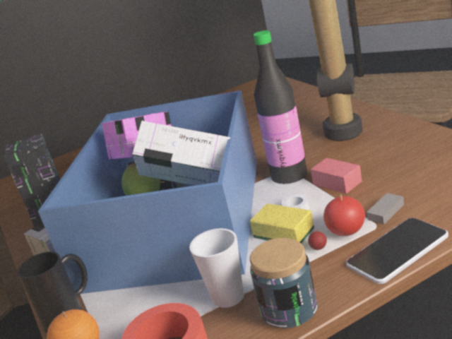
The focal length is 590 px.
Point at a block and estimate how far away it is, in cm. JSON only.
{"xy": [385, 208], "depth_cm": 99.7}
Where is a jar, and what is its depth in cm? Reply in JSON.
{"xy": [283, 282], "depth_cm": 77.9}
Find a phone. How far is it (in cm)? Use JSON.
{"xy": [396, 250], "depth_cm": 90.8}
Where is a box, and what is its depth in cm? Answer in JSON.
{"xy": [179, 154], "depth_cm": 100.2}
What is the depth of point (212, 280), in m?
0.858
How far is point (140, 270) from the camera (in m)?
0.965
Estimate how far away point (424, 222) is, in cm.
95.5
